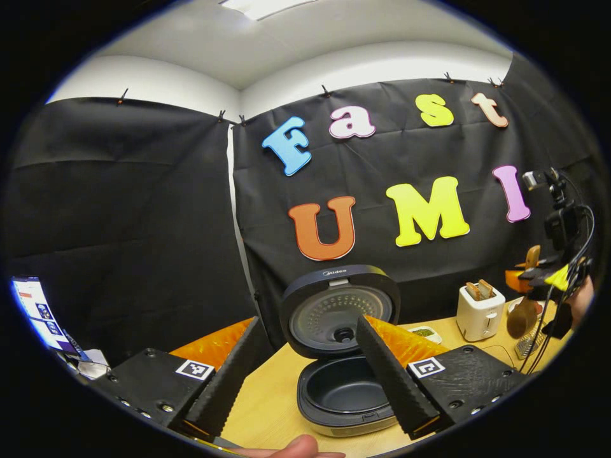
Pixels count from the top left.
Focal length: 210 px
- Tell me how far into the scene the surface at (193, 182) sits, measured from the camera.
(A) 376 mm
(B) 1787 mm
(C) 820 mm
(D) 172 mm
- (C)
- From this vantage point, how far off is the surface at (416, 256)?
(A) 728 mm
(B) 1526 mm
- (A)
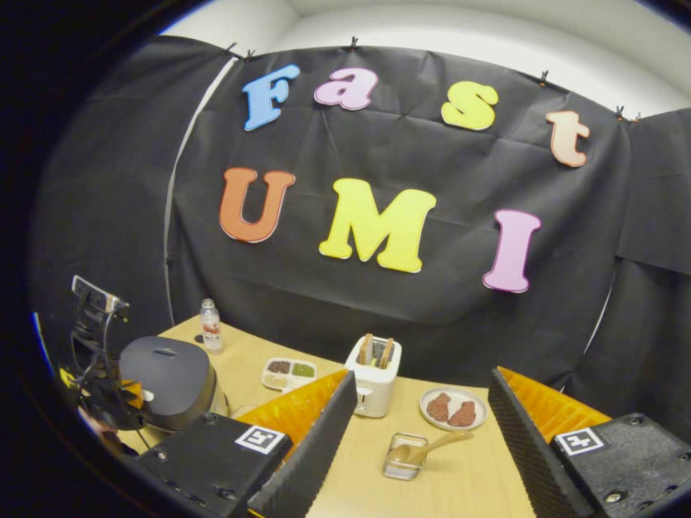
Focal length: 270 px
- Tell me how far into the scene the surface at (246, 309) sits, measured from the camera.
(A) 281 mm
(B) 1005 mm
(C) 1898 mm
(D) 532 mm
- (B)
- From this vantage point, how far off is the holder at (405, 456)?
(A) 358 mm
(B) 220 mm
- (A)
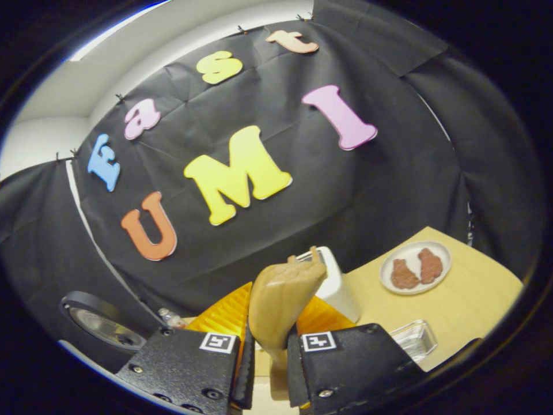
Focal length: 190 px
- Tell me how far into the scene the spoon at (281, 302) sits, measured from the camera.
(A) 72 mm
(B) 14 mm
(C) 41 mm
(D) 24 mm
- (A)
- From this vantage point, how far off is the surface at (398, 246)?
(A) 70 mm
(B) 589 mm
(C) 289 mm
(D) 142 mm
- (B)
